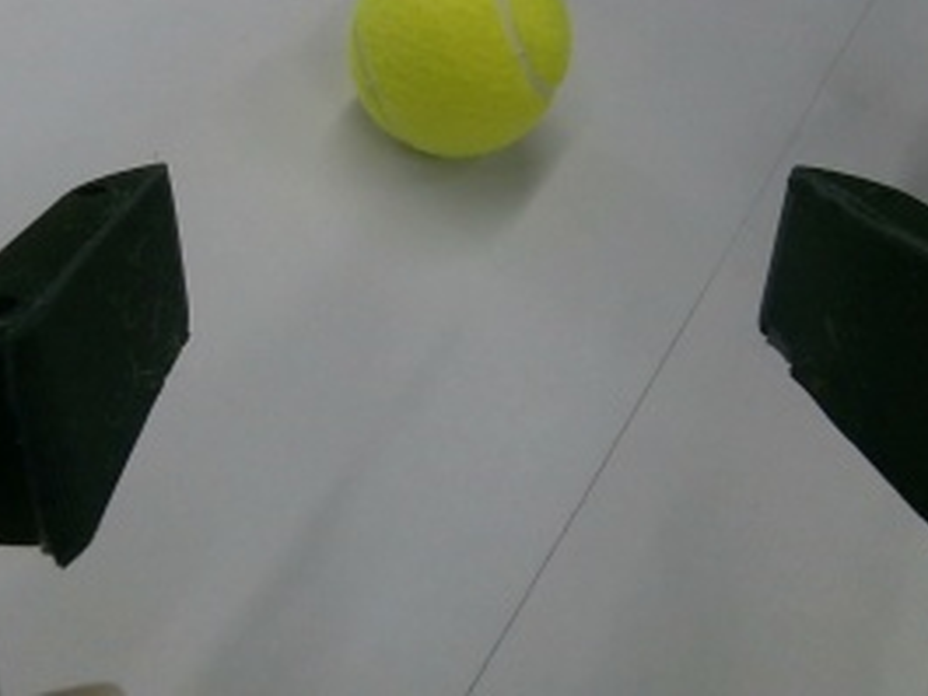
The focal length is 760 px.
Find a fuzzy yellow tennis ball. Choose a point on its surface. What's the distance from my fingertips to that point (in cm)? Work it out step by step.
Where the fingertips would meet: pixel (460, 243), depth ≈ 10.8 cm
Fuzzy yellow tennis ball: pixel (460, 40), depth ≈ 20.4 cm
Ahead = object depth - fingertip depth = 20.4 - 10.8 = 9.6 cm
Right of the fingertips ≈ 0.4 cm
Down from the fingertips ≈ -5.9 cm
Distance = sqrt(ahead^2 + right^2 + down^2) = sqrt(9.6^2 + 0.4^2 + (-5.9)^2) = 11.3 cm
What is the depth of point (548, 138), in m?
0.27
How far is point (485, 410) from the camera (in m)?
0.20
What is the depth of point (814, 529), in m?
0.20
